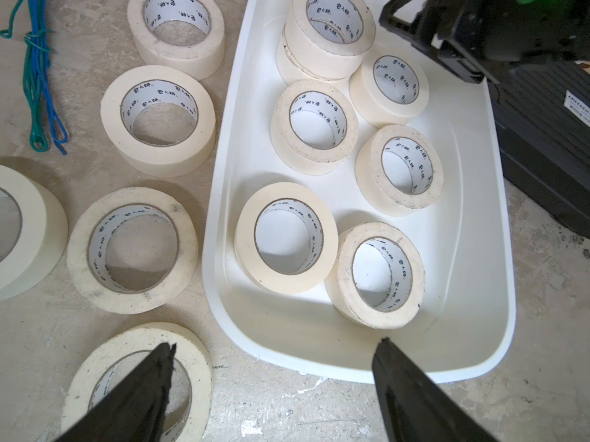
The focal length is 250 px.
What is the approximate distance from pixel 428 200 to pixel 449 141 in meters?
0.11

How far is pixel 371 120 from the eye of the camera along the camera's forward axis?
0.38 m

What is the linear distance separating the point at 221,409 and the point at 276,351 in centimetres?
11.9

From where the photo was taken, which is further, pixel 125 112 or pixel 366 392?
pixel 366 392

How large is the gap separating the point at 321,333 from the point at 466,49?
0.28 meters

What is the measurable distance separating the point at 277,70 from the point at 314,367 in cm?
35.7

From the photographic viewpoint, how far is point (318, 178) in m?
0.34

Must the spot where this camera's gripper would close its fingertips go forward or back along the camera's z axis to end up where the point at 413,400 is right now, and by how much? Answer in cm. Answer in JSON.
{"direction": "back", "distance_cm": 2.0}

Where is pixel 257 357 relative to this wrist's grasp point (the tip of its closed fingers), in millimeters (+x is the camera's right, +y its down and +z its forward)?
(-23, 48, 93)

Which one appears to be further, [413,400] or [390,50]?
[390,50]

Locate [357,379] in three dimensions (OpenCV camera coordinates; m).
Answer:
(0.050, 0.121, 0.209)

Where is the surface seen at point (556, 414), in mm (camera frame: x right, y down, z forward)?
(364, 254, 376)

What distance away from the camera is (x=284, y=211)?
0.31m

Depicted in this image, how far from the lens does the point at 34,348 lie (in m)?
0.21

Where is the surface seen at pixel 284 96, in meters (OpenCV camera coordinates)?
(-0.015, -0.147, 0.311)

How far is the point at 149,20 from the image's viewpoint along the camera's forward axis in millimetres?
302

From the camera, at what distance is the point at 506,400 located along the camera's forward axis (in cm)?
35.7

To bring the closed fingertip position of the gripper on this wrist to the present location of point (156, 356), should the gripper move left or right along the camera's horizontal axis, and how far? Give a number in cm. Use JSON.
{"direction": "left", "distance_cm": 4.1}

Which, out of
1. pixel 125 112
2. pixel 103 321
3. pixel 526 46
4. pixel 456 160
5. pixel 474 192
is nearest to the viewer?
pixel 526 46

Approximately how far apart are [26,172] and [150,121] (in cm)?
13.4

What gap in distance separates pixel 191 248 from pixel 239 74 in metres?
0.17

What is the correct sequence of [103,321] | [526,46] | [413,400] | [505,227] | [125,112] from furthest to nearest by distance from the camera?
[505,227] > [125,112] > [103,321] > [526,46] > [413,400]

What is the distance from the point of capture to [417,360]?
0.25m

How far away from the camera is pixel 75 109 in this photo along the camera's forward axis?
0.27 meters

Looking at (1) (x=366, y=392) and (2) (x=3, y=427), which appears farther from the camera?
(1) (x=366, y=392)

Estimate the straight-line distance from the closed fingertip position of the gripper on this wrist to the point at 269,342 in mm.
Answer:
120

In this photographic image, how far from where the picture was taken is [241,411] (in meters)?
0.26
